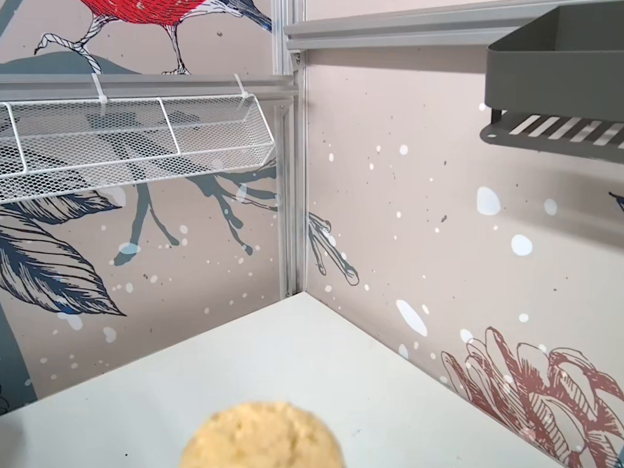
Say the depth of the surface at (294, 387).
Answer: 52.2 cm
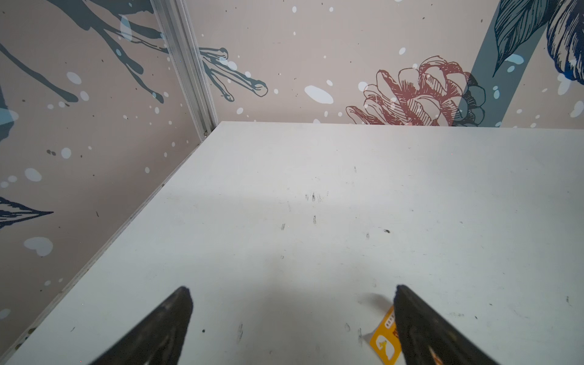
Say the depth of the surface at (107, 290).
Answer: 20.4 cm
